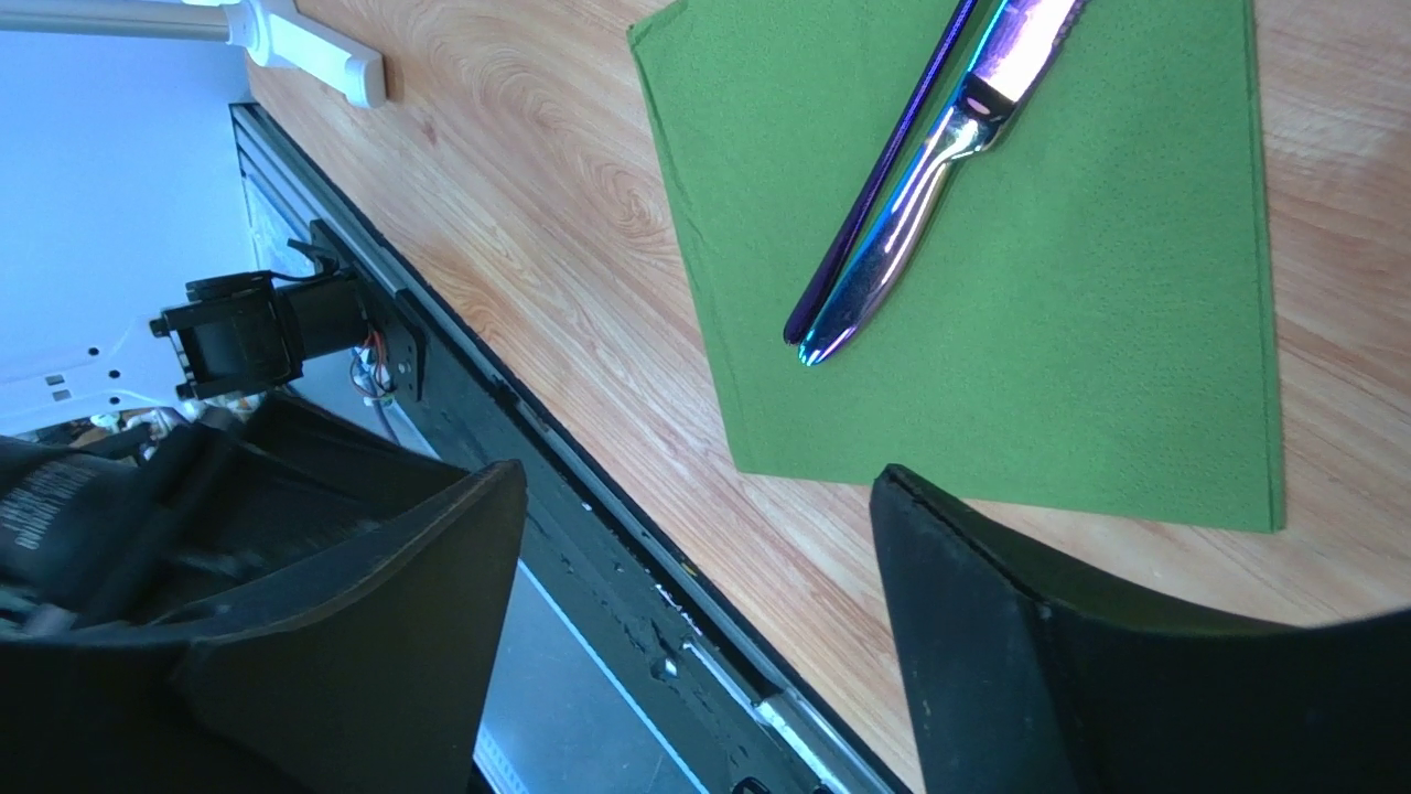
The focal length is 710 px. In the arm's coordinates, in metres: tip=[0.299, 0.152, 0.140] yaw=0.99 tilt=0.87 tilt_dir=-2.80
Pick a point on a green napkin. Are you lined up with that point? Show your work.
Green napkin: at (1055, 376)
Spot straight below the gripper: (962, 336)
Offset right in the image ~ 0.030 m
Offset up in the image ~ -0.006 m
Image right, in the arm's axes = (cos(yaw), sin(yaw)) = (cos(0.99), sin(0.99)) = (0.549, 0.836)
Image up, in the arm's axes = (-sin(yaw), cos(yaw)) = (-0.836, 0.549)
Move = offset right * image right + offset up * image up = 0.030 * (0.549, 0.836) + (-0.006) * (-0.836, 0.549) = (0.021, 0.022) m
Goal = tip + move = (0.299, 0.152) + (0.021, 0.022) = (0.320, 0.174) m
Length of the move = sqrt(0.021**2 + 0.022**2) = 0.030 m
Lined up (within 0.02 m)? 0.030 >= 0.02, so no
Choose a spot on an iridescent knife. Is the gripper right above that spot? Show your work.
Iridescent knife: at (1016, 70)
Spot straight below the gripper: (962, 336)
Offset right in the image ~ 0.007 m
Offset up in the image ~ 0.080 m
Image right, in the arm's axes = (cos(yaw), sin(yaw)) = (cos(0.99), sin(0.99)) = (0.549, 0.836)
Image up, in the arm's axes = (-sin(yaw), cos(yaw)) = (-0.836, 0.549)
Move = offset right * image right + offset up * image up = 0.007 * (0.549, 0.836) + 0.080 * (-0.836, 0.549) = (-0.063, 0.050) m
Goal = tip + move = (0.299, 0.152) + (-0.063, 0.050) = (0.236, 0.202) m
Length of the move = sqrt((-0.063)**2 + 0.050**2) = 0.080 m
Lined up (within 0.02 m)? 0.080 >= 0.02, so no
